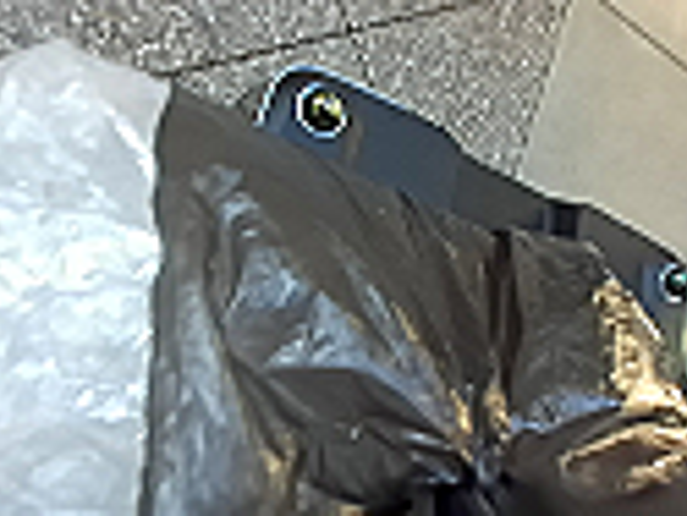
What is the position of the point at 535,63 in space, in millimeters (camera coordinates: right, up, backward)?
(392, 398, -994)

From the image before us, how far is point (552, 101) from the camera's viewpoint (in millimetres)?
1003

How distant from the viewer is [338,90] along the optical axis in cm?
52.8

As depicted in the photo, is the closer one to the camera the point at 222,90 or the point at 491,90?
the point at 222,90

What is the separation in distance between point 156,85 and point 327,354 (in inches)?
3.62

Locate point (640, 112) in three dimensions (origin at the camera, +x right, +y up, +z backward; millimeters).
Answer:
(673, 331, -1091)

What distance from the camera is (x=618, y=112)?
3.503 ft

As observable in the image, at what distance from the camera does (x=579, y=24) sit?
1044 mm

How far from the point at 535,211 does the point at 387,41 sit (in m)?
0.424

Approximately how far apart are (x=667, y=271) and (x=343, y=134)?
499 mm

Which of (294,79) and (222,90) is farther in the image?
(222,90)

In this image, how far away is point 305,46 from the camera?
2.720 feet

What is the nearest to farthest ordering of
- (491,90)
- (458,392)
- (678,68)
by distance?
(458,392) → (491,90) → (678,68)

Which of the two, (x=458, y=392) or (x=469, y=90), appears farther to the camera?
(x=469, y=90)

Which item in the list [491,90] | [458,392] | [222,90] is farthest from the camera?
[491,90]

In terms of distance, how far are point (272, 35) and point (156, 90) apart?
743mm

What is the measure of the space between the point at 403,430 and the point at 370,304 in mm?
33

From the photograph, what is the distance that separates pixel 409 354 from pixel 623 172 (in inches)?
44.54

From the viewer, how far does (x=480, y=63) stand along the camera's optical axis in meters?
0.948

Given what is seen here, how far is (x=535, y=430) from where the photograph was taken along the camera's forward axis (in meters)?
0.133

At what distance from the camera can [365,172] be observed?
20.66 inches

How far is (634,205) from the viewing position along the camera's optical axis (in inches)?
42.12

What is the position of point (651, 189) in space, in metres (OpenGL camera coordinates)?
(0.699, 0.156, -1.091)
